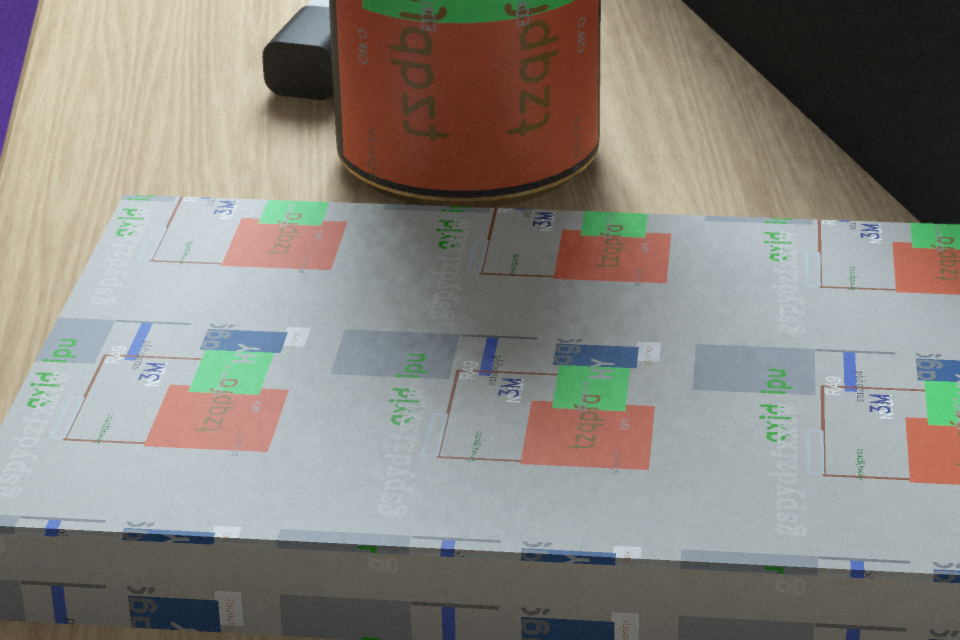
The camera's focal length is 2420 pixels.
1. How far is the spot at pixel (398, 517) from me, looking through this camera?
around 17.1 in
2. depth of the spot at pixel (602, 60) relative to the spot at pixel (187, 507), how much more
around 8.7 in
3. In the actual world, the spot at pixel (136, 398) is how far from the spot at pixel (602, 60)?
around 9.1 in
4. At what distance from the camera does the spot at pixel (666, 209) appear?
around 22.9 in
